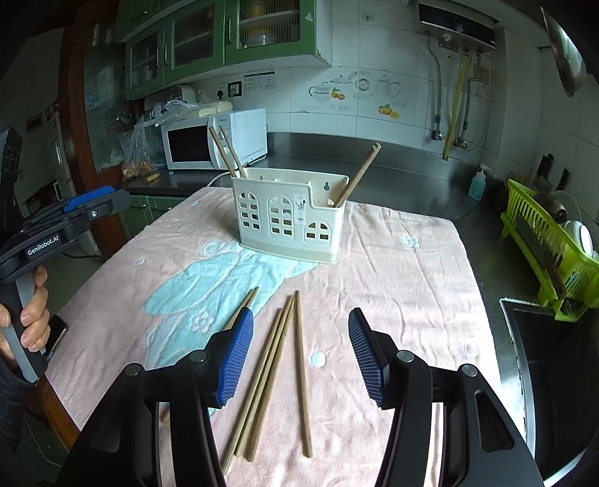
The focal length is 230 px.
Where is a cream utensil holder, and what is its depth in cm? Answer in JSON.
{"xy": [288, 215], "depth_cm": 37.2}
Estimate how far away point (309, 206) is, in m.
0.352
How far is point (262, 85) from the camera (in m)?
0.939
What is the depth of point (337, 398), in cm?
22.4
